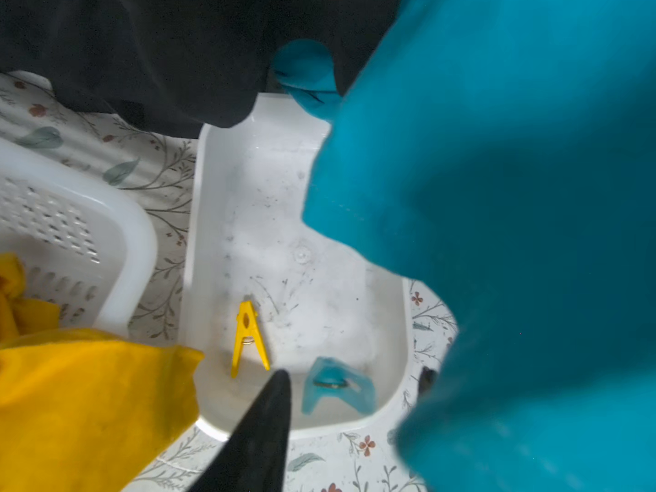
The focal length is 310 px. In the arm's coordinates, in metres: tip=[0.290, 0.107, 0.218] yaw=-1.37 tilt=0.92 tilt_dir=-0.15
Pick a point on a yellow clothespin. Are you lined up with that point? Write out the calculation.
Yellow clothespin: pixel (248, 340)
Spot straight below the gripper: (264, 360)
Offset right in the image ≈ -0.014 m
Offset up in the image ≈ 0.014 m
Image right, in the arm's axes = (cos(yaw), sin(yaw)) = (cos(-1.37), sin(-1.37)) = (0.199, -0.980)
Image up, in the arm's axes = (-sin(yaw), cos(yaw)) = (0.980, 0.199)
Move = offset right * image right + offset up * image up = -0.014 * (0.199, -0.980) + 0.014 * (0.980, 0.199) = (0.011, 0.017) m
Goal = tip + move = (0.290, 0.107) + (0.011, 0.017) = (0.301, 0.124) m
Length of the move = sqrt(0.011^2 + 0.017^2) = 0.02025 m
Lined up (within 0.02 m)? 0.02025 >= 0.02, so no
